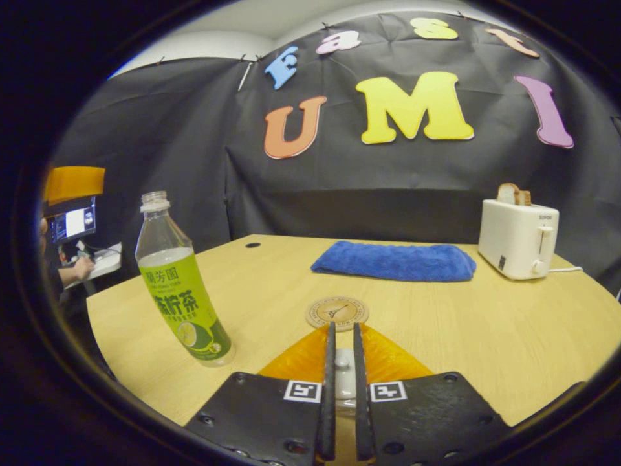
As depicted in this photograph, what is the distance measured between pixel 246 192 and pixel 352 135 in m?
0.563

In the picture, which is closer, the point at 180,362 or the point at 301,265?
the point at 180,362

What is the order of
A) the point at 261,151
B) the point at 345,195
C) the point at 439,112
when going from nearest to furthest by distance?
the point at 439,112
the point at 345,195
the point at 261,151

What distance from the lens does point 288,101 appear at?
74.8 cm

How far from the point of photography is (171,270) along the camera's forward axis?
0.154 metres

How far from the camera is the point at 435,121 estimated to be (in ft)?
1.521

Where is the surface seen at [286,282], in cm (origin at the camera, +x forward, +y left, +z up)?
(41.5, 4.9, -11.0)

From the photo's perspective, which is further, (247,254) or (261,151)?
(261,151)

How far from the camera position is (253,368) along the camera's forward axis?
0.182 metres

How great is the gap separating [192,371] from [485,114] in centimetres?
86.2

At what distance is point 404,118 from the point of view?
52.0 centimetres

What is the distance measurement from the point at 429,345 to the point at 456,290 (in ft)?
0.525

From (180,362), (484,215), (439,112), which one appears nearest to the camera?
(180,362)

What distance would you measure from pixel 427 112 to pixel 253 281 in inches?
27.36

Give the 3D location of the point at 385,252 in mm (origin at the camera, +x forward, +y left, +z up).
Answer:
(499, -184, -51)

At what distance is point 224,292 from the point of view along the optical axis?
38.8 centimetres

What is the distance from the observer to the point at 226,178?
0.985m

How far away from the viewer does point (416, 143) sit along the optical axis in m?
0.522

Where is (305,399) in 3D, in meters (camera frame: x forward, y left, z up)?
(0.054, 0.005, -0.066)

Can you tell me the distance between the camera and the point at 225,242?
1042mm

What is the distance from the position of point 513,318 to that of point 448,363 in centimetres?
14.5

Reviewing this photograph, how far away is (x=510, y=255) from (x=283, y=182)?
0.786 meters

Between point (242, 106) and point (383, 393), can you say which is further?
point (242, 106)
